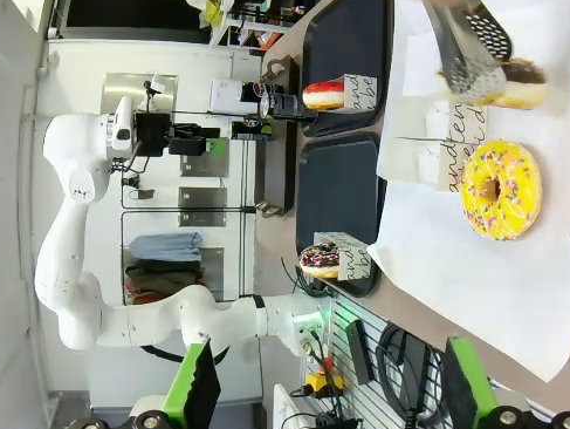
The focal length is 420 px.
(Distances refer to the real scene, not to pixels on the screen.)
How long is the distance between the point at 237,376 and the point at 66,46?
4.185 m

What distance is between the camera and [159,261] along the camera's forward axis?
4517 mm

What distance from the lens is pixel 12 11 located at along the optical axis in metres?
3.046

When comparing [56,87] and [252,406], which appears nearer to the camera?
[56,87]

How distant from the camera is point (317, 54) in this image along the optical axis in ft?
2.770

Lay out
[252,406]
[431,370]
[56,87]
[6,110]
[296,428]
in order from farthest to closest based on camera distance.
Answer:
1. [252,406]
2. [56,87]
3. [6,110]
4. [296,428]
5. [431,370]

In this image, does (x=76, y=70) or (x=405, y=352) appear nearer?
(x=405, y=352)

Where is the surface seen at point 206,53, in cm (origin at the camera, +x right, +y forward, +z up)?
(-90.1, 449.0, 180.6)

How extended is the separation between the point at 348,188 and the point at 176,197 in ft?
13.207

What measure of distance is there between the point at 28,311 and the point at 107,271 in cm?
101.4

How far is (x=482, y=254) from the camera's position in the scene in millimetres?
392

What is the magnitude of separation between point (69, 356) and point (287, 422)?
4.215 metres

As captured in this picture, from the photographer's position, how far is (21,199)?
3797 mm

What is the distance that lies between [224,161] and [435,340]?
427.9cm

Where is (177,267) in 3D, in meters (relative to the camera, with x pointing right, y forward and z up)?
(-1.198, 4.570, -0.581)

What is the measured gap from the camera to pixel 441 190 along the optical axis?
1.363 feet

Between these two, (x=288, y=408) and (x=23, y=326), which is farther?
(x=23, y=326)

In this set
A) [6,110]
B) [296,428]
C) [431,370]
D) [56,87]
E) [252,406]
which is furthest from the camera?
[252,406]

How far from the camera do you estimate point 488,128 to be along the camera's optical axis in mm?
384

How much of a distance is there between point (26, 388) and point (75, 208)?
3997 millimetres

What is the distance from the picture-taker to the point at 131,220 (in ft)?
14.481

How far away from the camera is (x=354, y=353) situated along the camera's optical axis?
980 mm

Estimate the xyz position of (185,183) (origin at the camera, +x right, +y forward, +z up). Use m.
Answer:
(-1.088, 4.538, 0.341)
